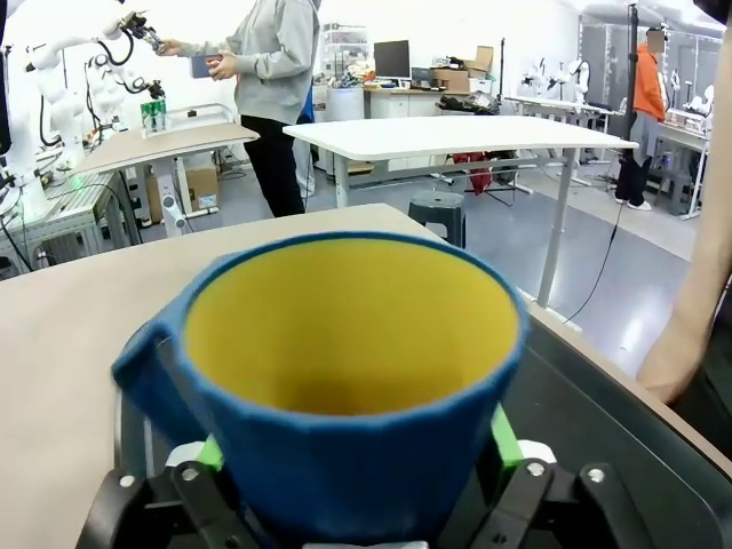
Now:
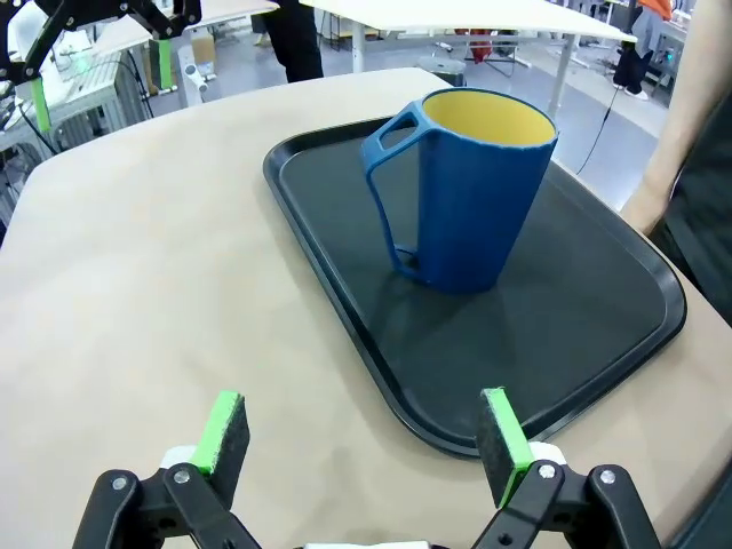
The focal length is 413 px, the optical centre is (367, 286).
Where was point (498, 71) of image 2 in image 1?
[498, 201]
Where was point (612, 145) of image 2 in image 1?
[620, 265]
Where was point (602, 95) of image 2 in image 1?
[606, 213]
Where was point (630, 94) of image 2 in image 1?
[633, 207]
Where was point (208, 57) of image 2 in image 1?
[211, 189]
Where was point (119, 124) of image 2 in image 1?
[98, 252]
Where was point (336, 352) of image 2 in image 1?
out of view
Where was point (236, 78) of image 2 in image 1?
[239, 211]
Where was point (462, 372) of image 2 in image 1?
out of view
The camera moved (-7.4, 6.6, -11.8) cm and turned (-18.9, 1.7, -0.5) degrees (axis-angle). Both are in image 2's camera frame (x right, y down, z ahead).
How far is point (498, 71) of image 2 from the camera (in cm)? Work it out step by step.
Match in image 1: (498, 201)
Lens distortion: too large to triangulate
Depth by eye ≈ 291.0 cm
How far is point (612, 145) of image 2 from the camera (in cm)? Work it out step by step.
Match in image 1: (620, 265)
Lens distortion: too large to triangulate
Depth by eye ≈ 228.5 cm
